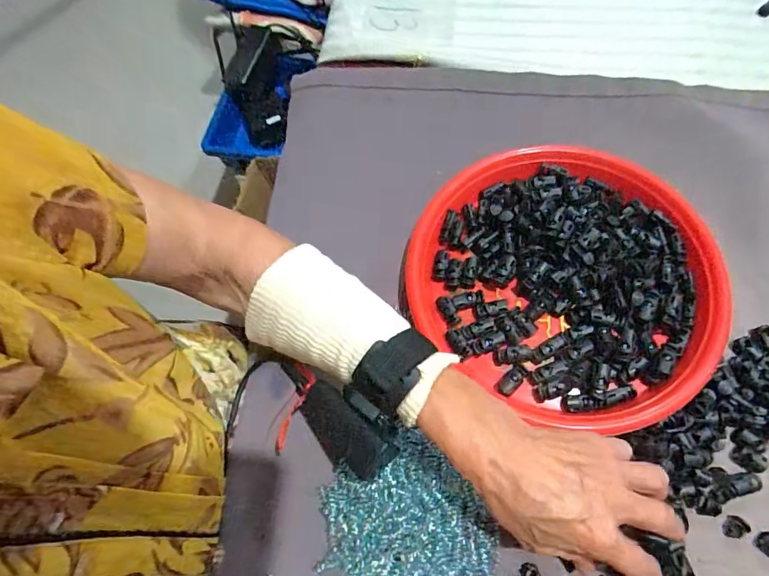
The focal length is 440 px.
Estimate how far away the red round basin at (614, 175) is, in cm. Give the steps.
Endpoints: (400, 285), (732, 285)
Physical size: about 27.7 cm
Apparent size = 732 - 400 = 332 px
Distance from the camera = focal length * physical size / apparent size = 440 * 27.7 / 332 = 36.7 cm
